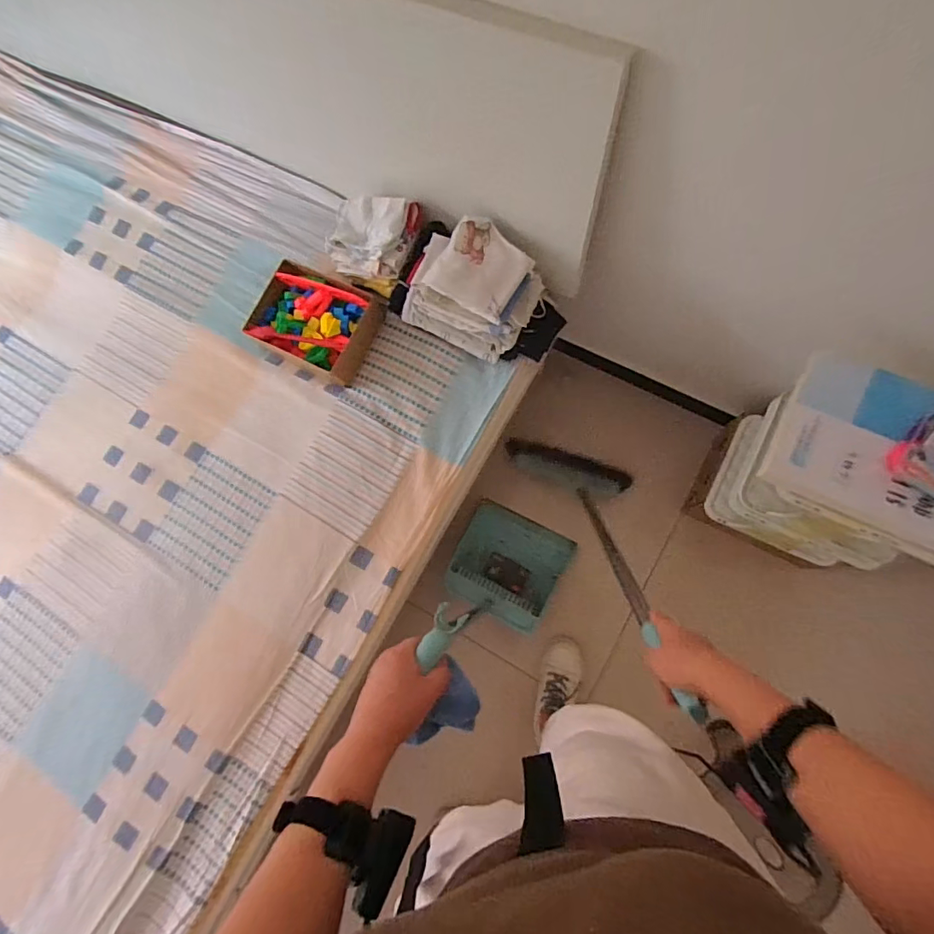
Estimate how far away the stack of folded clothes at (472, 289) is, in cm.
89.3
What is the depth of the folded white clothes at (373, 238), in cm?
90.0
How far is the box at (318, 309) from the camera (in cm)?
96.4
